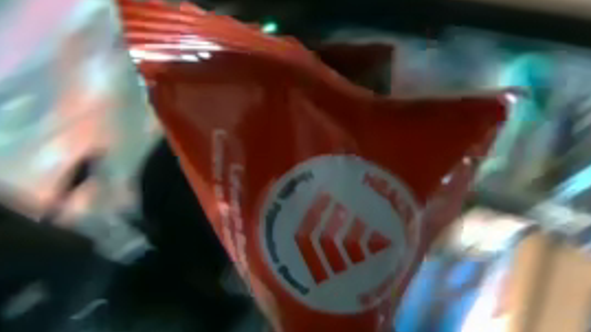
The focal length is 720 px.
**Question:** Tell me the distance from the viewpoint to the red packet at pixel (321,194). Use inches. No need to be exact.
**Answer:** 3 inches.

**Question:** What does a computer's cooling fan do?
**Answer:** It moves air across hot parts so that they don't overheat.

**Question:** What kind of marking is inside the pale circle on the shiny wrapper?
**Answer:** Red chevron or arrow-like shapes

**Question:** I'd like the distance from the camera to the spot at pixel (341,152). Use inches. No need to be exact.
**Answer:** 3 inches.

**Question:** Out of the spot at pixel (383,236) and the spot at pixel (93,286), which one is the farther away?
**Answer:** The spot at pixel (93,286).

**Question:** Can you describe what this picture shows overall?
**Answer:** A glossy red packet with a crimped edge and a round white emblem fills the middle of the view. Everything behind it is blurred, with dark areas on the left and patches of pale, blue and tan color on the right.

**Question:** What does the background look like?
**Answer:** Blurry and cluttered, with dark and colorful patches

**Question:** How far into the scene is the spot at pixel (277,3), counting from the camera? Use inches. No need to be exact.
**Answer:** 15 inches.

